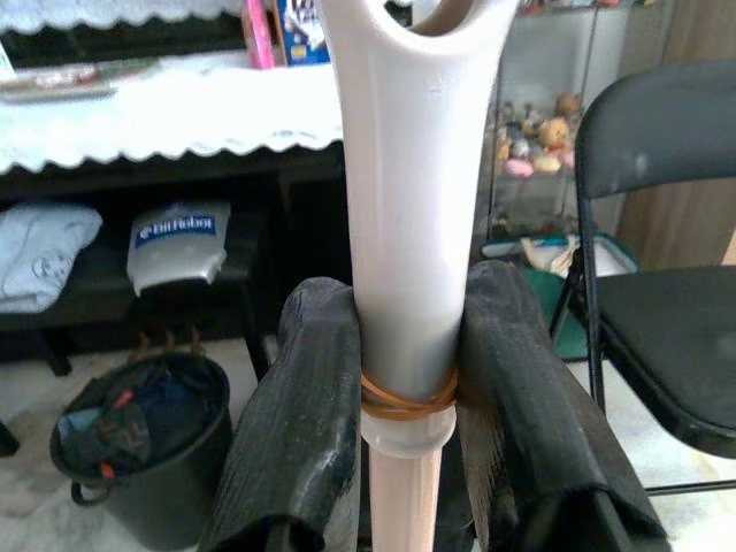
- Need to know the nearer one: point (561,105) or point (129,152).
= point (129,152)
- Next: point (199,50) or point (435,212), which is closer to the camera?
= point (435,212)
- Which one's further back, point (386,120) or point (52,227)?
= point (52,227)
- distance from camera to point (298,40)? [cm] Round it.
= 78
